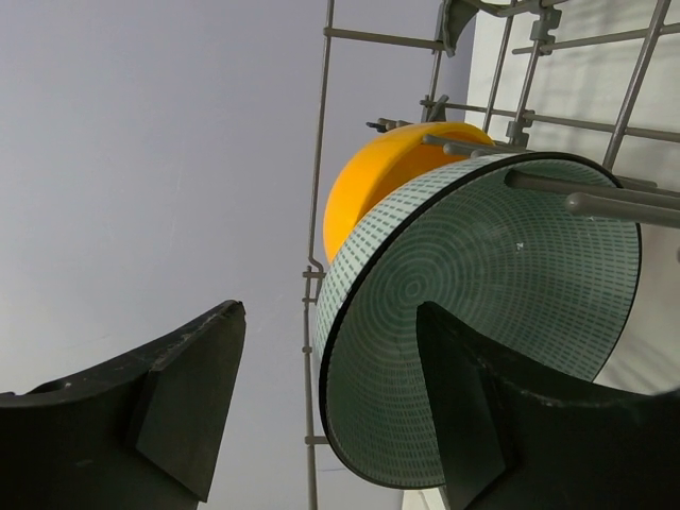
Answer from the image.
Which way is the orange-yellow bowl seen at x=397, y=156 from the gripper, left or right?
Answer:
Right
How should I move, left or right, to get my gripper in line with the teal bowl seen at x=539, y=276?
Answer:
Right
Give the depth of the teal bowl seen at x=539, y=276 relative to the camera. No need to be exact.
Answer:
Roughly 15 centimeters
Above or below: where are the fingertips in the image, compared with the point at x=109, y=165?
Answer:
Below
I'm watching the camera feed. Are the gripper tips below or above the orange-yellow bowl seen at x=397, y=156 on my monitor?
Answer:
Below
